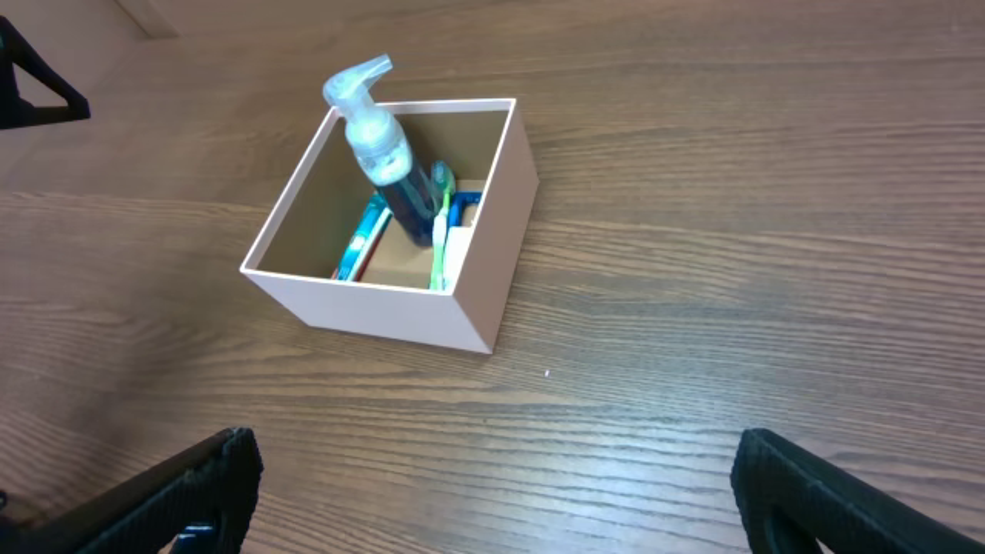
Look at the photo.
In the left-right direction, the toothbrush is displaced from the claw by 0.05 m left.
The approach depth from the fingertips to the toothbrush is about 0.41 m.
